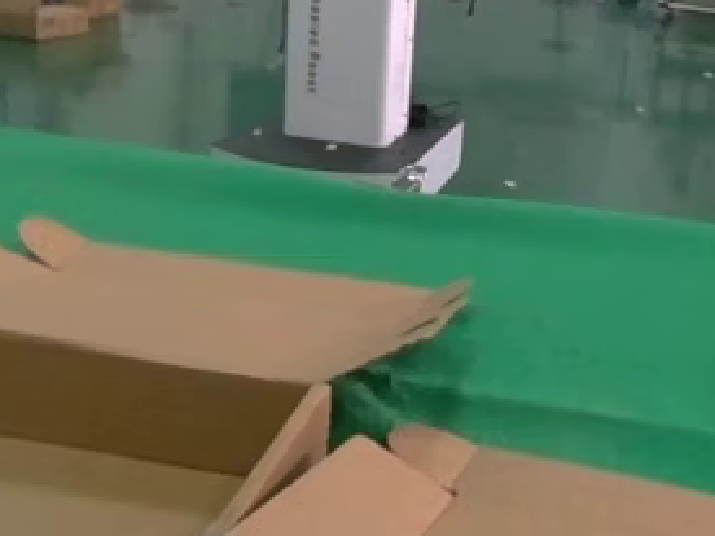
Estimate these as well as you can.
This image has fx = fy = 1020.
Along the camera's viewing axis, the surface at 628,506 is 46.3 centimeters out.
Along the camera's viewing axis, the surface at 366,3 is 248.4 centimeters out.
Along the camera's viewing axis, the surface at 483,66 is 451.1 centimeters out.
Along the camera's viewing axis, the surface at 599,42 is 503.8 centimeters out.
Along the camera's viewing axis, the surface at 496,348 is 60.4 centimeters out.
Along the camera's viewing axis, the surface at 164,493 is 48.7 centimeters out.
